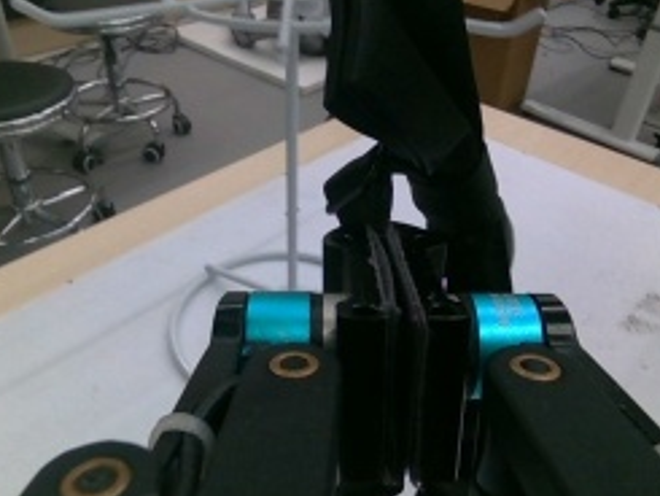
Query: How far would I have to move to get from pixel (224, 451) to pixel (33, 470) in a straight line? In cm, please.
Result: It's about 27.3 centimetres.
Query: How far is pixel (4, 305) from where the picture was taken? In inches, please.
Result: Roughly 15.4 inches.
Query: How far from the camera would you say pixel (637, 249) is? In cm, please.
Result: The camera is 45.1 centimetres from pixel (637, 249).
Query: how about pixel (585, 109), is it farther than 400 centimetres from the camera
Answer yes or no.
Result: no
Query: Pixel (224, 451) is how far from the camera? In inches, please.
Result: Depth: 2.3 inches.
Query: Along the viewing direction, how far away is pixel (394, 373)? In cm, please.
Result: The camera is 8.5 centimetres from pixel (394, 373).
